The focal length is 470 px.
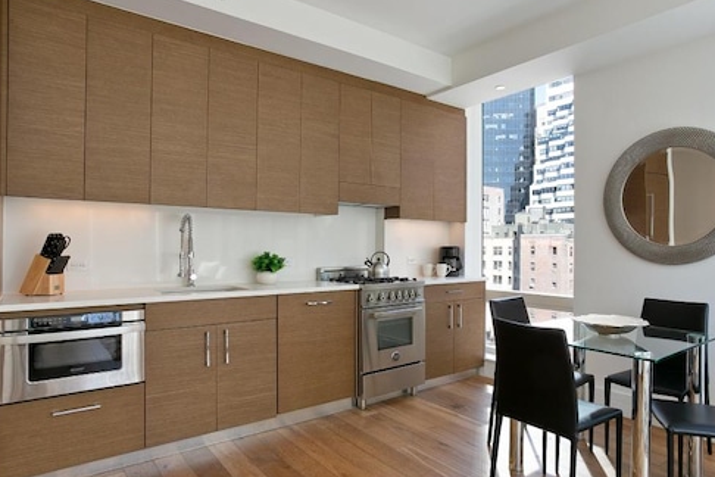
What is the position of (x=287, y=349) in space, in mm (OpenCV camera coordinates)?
(-481, 778, 3307)

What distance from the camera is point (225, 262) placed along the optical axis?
369 centimetres

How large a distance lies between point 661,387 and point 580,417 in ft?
3.23

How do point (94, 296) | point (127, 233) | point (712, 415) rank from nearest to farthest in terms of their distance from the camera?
point (712, 415) → point (94, 296) → point (127, 233)

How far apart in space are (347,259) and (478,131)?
203cm

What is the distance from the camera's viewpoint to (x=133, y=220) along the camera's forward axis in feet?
10.9

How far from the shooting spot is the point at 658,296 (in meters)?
3.27

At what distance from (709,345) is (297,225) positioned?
315 centimetres

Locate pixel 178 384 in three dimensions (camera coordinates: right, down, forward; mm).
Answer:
(-1067, 882, 2883)

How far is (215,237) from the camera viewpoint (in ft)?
12.0

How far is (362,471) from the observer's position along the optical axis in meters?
2.62

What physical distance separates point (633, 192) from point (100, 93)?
3.65 meters

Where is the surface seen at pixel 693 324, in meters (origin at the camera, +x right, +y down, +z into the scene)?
(2.14, 0.55, 2.86)

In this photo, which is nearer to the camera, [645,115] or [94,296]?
[94,296]

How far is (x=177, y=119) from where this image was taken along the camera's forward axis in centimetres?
319

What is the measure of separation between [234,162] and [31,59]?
122 cm

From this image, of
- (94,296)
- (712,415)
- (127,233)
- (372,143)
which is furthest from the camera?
(372,143)

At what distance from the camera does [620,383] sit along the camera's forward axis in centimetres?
281

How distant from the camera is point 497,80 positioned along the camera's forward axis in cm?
397

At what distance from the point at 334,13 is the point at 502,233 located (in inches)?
103

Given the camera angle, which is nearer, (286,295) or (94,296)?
(94,296)

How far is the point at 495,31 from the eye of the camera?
12.2 feet

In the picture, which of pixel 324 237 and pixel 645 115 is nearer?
pixel 645 115
